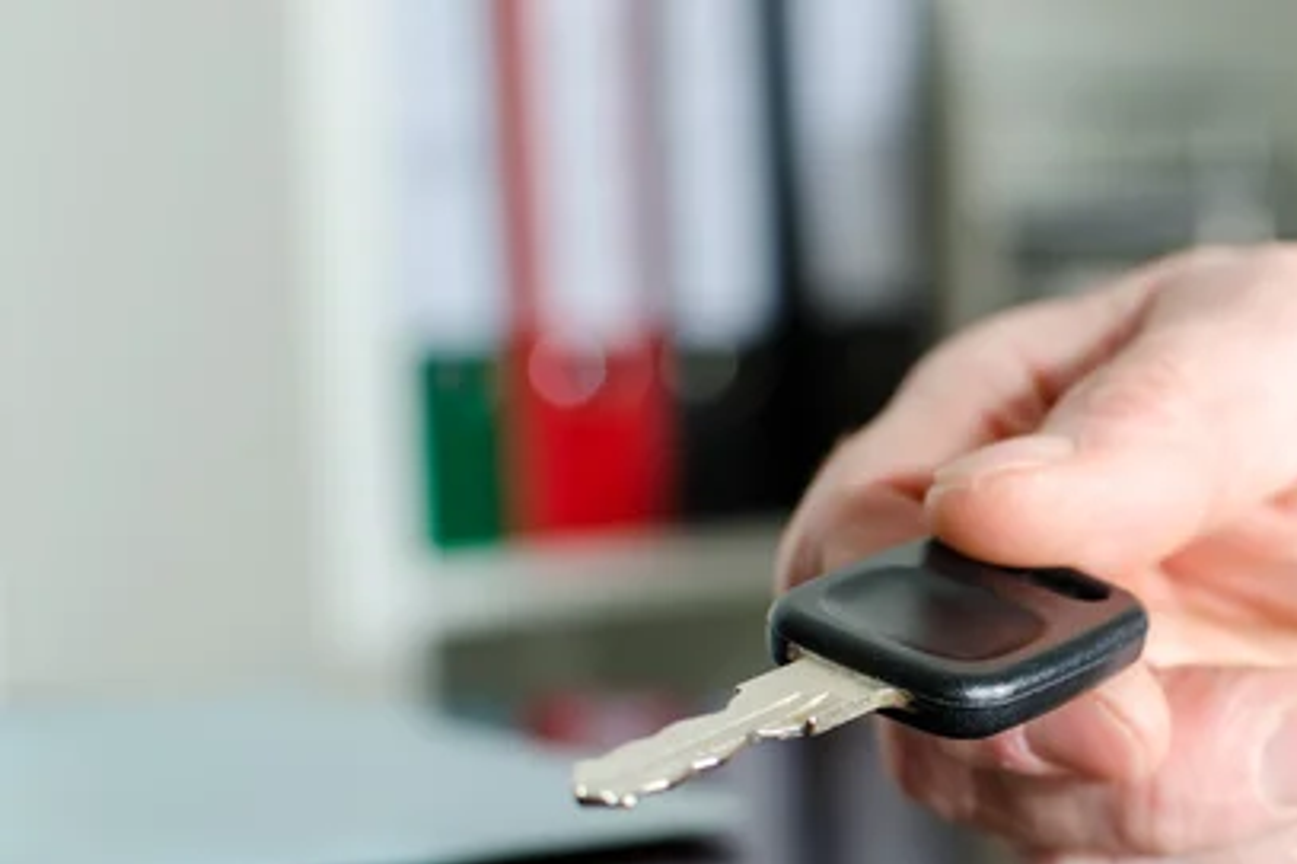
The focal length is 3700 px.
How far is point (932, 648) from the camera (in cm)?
37.3
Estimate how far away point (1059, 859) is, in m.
0.447
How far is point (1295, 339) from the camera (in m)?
0.437
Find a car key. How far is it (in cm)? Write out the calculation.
Position in the image: (900, 661)
Endpoints: (581, 763), (1129, 597)
Size in pixels = √((1129 − 581)² + (763 − 597)²) = 573 px
Actual size ≈ 5.8 cm
Distance from the camera = focal length × actual size ÷ size in pixels = 3700 × 5.8 ÷ 573 = 37.5 cm
